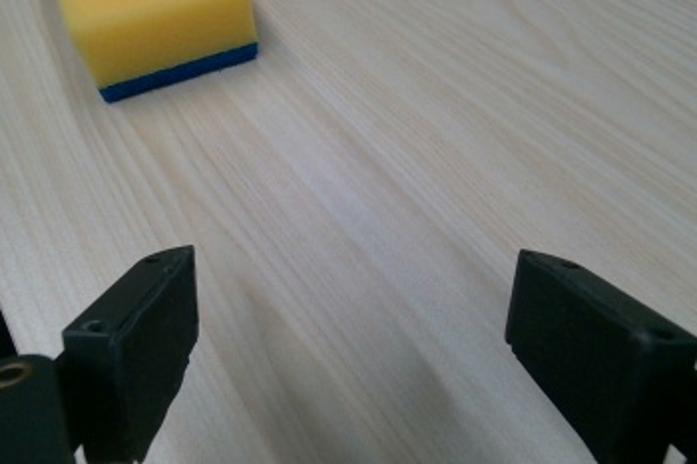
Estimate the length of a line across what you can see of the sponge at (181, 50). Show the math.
Actual span ≈ 7.0 cm
Edges: (76, 50), (255, 50)
Span in pixels = 255 − 76 = 179 px
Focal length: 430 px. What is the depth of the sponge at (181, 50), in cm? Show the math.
Distance = focal length × actual span / span in pixels = 430 × 7.0 / 179 = 16.8 cm
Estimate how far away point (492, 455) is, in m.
0.117
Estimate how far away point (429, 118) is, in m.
0.173
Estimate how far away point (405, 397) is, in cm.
12.4
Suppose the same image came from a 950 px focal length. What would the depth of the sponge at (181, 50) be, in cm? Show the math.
Distance = focal length × actual span / span in pixels = 950 × 7.0 / 179 = 37.2 cm
